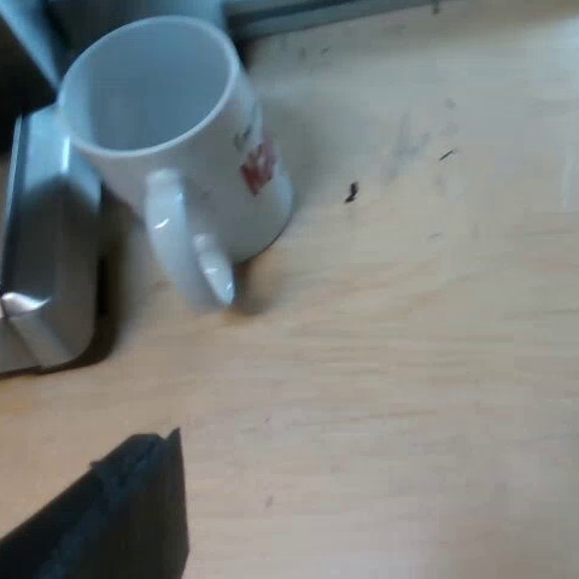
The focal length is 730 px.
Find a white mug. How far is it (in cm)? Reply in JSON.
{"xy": [173, 145], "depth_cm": 29.8}
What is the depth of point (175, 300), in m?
0.377
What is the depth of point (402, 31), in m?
0.441
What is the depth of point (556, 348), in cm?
33.1
